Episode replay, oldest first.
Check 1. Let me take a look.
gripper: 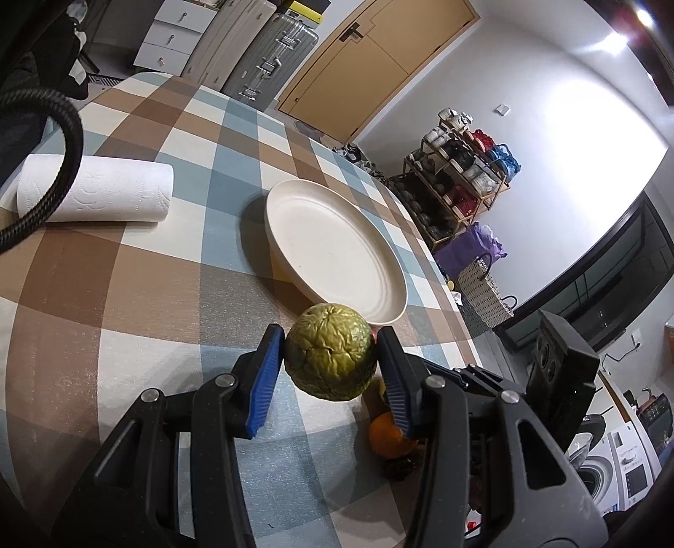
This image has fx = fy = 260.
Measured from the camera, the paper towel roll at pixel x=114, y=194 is 101 mm away.
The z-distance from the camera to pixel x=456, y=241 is 1440 mm.
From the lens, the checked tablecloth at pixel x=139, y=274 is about 126 mm away.
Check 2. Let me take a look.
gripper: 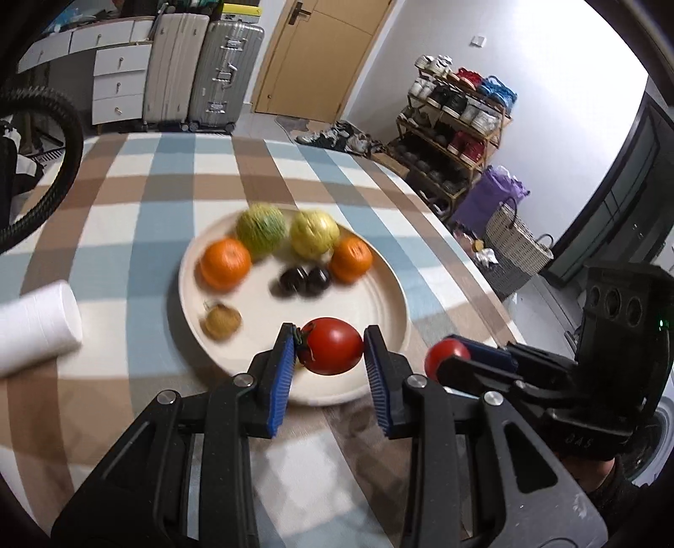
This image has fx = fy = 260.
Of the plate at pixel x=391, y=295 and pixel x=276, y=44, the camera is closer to the plate at pixel x=391, y=295.
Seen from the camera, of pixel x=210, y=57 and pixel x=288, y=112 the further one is pixel x=288, y=112.
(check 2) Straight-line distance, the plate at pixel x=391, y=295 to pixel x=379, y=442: 139 mm.
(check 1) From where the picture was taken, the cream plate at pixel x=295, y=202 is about 269 mm away.
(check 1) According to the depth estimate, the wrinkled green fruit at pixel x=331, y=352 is 98 mm from the camera.
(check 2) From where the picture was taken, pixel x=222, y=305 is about 162 mm away.
